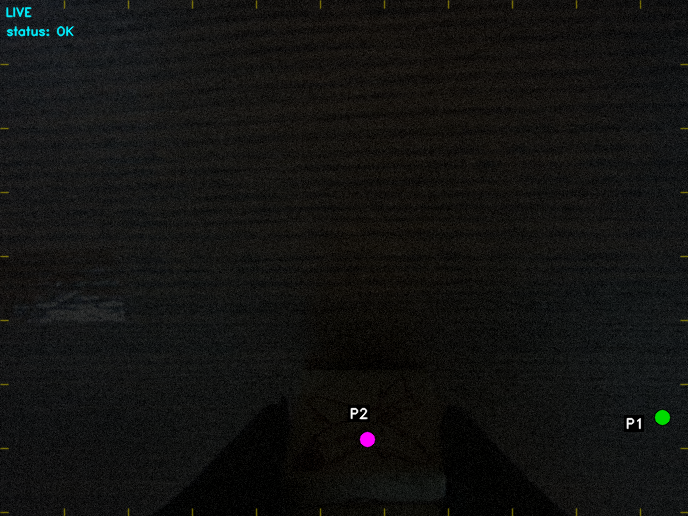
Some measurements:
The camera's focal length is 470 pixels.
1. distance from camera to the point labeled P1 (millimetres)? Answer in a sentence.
The estimated depth of the point labeled P1 from the camera is 111mm.
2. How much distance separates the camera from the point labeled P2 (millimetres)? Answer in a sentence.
In camera coordinates, the point labeled P2 has a depth of 86mm.
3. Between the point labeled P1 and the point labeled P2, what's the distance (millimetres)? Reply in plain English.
Straight-line distance, the point labeled P1 to the point labeled P2: 79mm.
